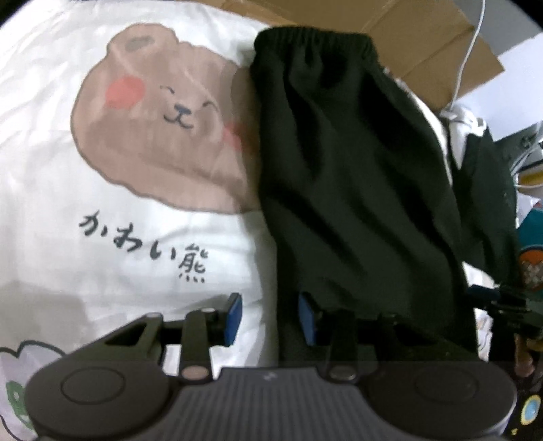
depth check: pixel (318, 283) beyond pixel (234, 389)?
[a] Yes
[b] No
a
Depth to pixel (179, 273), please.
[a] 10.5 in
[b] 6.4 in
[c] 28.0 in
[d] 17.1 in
b
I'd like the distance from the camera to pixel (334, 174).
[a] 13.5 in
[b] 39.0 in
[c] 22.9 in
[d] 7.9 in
d
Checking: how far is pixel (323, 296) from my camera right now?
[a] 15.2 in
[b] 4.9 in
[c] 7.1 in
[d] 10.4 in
c
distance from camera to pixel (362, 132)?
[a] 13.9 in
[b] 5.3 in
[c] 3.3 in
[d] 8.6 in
d
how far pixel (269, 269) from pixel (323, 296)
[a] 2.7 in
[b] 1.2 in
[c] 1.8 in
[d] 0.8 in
c
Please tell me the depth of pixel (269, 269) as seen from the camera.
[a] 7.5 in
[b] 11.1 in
a
